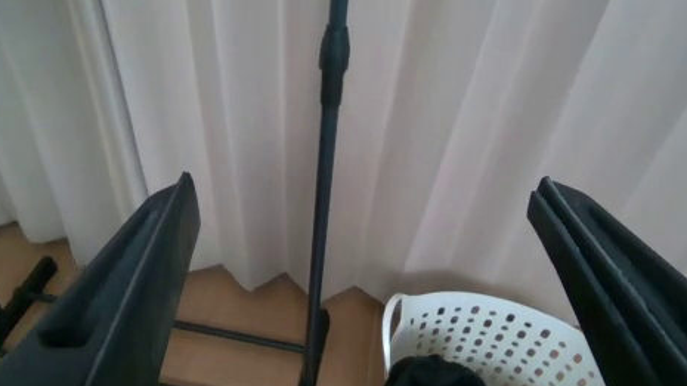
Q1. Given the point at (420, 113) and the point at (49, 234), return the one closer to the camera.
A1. That's the point at (420, 113).

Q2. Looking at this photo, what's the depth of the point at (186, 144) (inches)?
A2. 40.7 inches from the camera.

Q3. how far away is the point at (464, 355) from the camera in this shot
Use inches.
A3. Its depth is about 42.9 inches.

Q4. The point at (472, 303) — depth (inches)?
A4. Roughly 38.5 inches from the viewpoint.

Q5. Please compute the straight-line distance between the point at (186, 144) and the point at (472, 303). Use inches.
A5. Around 26.8 inches.

